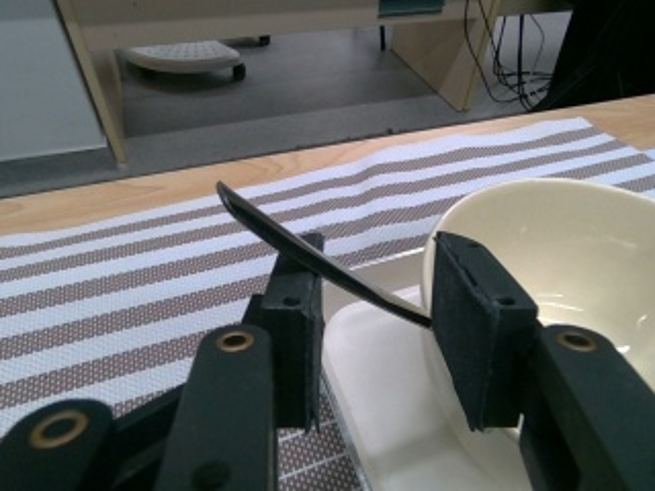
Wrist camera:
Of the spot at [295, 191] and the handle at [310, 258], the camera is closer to the handle at [310, 258].
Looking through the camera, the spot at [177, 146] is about 1.341 m away.
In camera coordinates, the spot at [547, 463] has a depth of 0.064 m.
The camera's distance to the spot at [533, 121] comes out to 0.364 m.
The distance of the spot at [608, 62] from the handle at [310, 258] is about 1.446 m.
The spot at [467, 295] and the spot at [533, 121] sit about 0.336 m from each other.
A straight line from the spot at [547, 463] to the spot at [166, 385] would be 0.151 m long.
